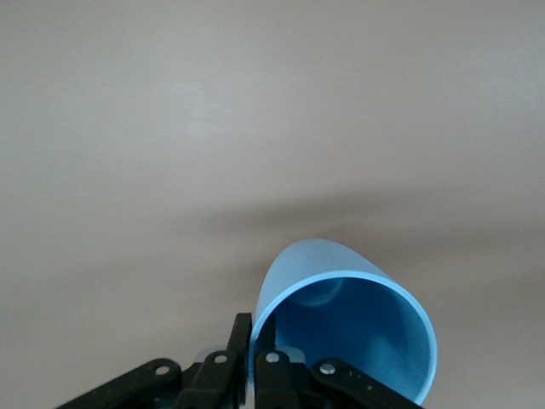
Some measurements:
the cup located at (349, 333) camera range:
205 millimetres
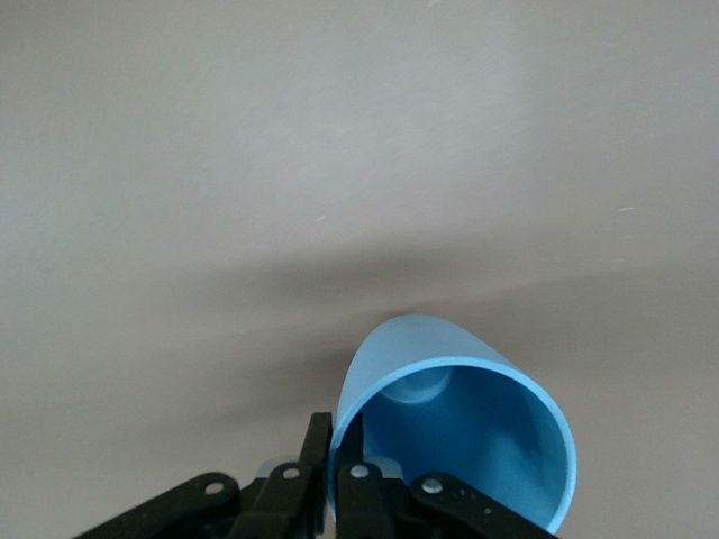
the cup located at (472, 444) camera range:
197 millimetres
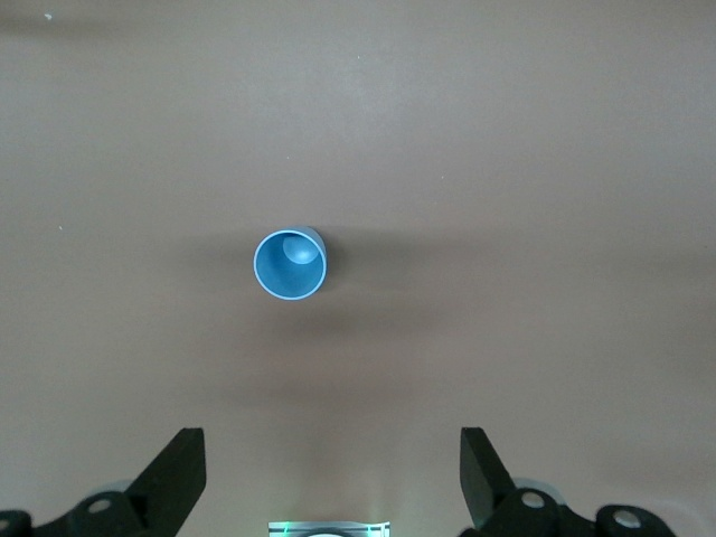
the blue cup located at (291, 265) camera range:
563 millimetres
